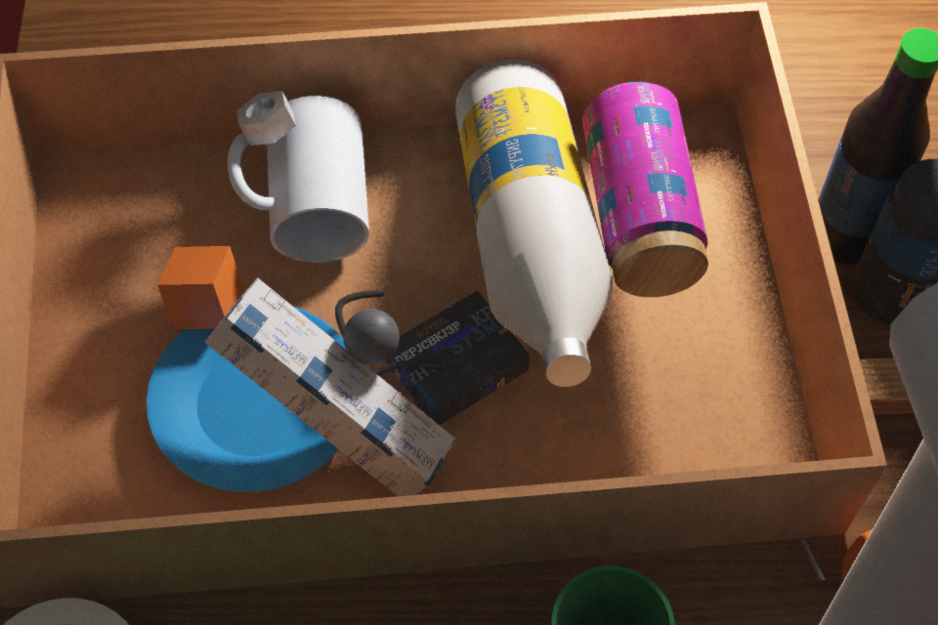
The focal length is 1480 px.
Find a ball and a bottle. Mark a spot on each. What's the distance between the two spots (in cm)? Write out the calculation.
Ball: pixel (370, 337), depth ≈ 102.3 cm
Bottle: pixel (878, 146), depth ≈ 105.8 cm
Gap across the image ≈ 38.7 cm
Depth gap = 105.8 - 102.3 = 3.5 cm
Straight-line distance = √(gap across the image² + depth gap²) = √(38.7² + 3.5²) = 38.9 cm
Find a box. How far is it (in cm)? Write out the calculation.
Location: (331, 391)
Edge pixels: (230, 309), (435, 473)
Apparent span = √((435 - 230)² + (473 - 309)²) = 263 px
Actual span ≈ 18.3 cm
Depth = focal length · actual span / apparent span = 1480 · 18.3 / 263 = 103.0 cm
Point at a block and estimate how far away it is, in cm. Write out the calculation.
Location: (199, 286)
Edge pixels: (200, 246), (200, 328)
Apparent span = 328 - 246 = 82 px
Actual span ≈ 6.2 cm
Depth = focal length · actual span / apparent span = 1480 · 6.2 / 82 = 111.9 cm
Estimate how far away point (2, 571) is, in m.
0.974
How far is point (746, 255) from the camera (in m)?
1.182
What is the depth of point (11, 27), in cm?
237.4
